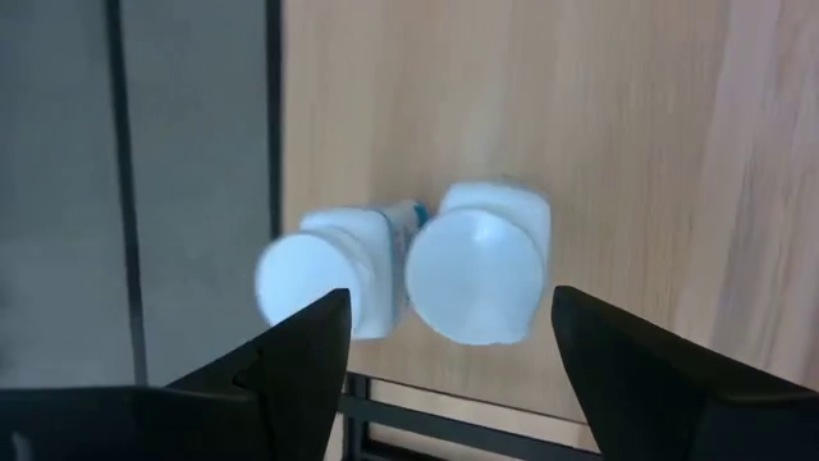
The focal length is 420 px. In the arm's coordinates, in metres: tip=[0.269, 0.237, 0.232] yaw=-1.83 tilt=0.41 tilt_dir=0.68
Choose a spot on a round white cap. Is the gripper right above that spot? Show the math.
Round white cap: pixel (476, 269)
Going straight down, the gripper lands at: (460, 297)
Error right in the picture ≈ 0.004 m
Error up in the picture ≈ 0.008 m
Picture right, in the arm's axes = (cos(yaw), sin(yaw)) = (cos(-1.83), sin(-1.83)) = (-0.256, -0.967)
Picture up, in the arm's axes = (-sin(yaw), cos(yaw)) = (0.967, -0.256)
Move = error right × picture right + error up × picture up = 0.004 × (-0.256, -0.967) + 0.008 × (0.967, -0.256) = (0.007, -0.006) m
Goal = tip + move = (0.269, 0.237) + (0.007, -0.006) = (0.276, 0.231) m
Distance to move = √(0.007² + (-0.006)²) = 0.009 m
Lined up (within 0.02 m)? 0.009 < 0.02, so yes
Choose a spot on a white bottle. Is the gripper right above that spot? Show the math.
White bottle: pixel (346, 250)
Going straight down, the gripper lands at: (460, 297)
Error right in the picture ≈ -0.035 m
Error up in the picture ≈ 0.012 m
Picture right, in the arm's axes = (cos(yaw), sin(yaw)) = (cos(-1.83), sin(-1.83)) = (-0.256, -0.967)
Picture up, in the arm's axes = (-sin(yaw), cos(yaw)) = (0.967, -0.256)
Move = error right × picture right + error up × picture up = -0.035 × (-0.256, -0.967) + 0.012 × (0.967, -0.256) = (0.021, 0.031) m
Goal = tip + move = (0.269, 0.237) + (0.021, 0.031) = (0.290, 0.268) m
Distance to move = √(0.021² + 0.031²) = 0.037 m
Lined up (within 0.02 m)? 0.037 ≥ 0.02, so no
